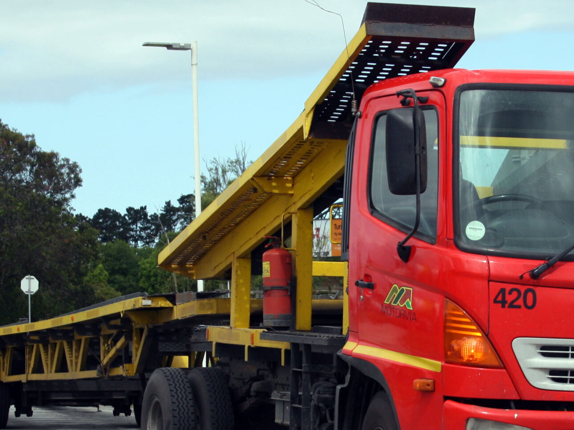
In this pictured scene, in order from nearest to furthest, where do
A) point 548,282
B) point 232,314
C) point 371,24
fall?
1. point 548,282
2. point 371,24
3. point 232,314

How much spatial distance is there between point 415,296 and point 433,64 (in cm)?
183

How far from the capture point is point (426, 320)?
684 centimetres

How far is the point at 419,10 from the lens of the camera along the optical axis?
784 centimetres

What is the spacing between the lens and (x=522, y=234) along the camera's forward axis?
666 cm

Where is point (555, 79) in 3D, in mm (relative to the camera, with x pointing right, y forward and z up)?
(1490, 7022, 753)

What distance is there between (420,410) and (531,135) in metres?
1.61

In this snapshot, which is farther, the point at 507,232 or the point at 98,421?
the point at 98,421

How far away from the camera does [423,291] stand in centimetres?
689

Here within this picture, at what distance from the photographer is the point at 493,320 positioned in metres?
6.48

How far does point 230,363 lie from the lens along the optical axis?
10521mm

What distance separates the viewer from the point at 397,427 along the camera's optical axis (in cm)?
709

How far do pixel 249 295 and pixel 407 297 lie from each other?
3.61 meters

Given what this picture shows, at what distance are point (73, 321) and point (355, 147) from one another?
6761 millimetres

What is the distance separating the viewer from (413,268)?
277 inches

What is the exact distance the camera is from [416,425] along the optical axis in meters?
6.85

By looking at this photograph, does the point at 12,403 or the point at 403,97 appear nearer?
the point at 403,97

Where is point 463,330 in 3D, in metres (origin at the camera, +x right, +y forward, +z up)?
(0.92, 6.57, -0.60)

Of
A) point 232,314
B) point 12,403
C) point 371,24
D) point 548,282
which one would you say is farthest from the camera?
point 12,403

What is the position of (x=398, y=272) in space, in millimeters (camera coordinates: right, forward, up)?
(634, 7227, -330)

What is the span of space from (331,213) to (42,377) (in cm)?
717

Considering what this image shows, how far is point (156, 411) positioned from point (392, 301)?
3937 millimetres

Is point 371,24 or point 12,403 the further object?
point 12,403
